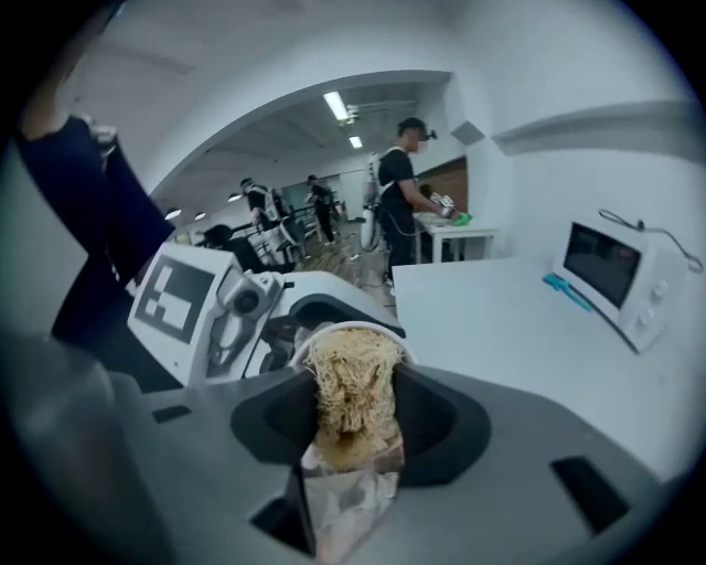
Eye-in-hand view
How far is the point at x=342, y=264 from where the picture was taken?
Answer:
Approx. 275 centimetres.
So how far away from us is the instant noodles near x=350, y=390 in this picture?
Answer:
Approx. 8 centimetres.
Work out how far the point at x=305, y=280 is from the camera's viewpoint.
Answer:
Approx. 13 centimetres.
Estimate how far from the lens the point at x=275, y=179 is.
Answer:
Approx. 460 centimetres.
